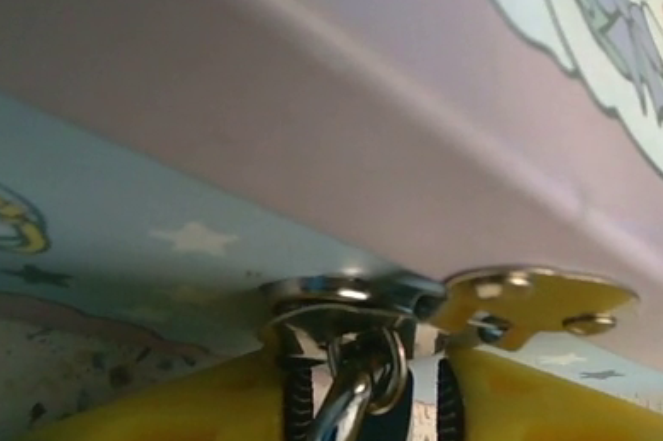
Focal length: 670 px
Taken left-right from the claw, the metal hasp located at (527, 302) is located 1.6 cm right.
The distance from the camera to the metal hasp located at (527, 302) comes out to 6.7 cm.
To face the metal hasp located at (527, 302) head-on, the arm should shift in its camera frame up.
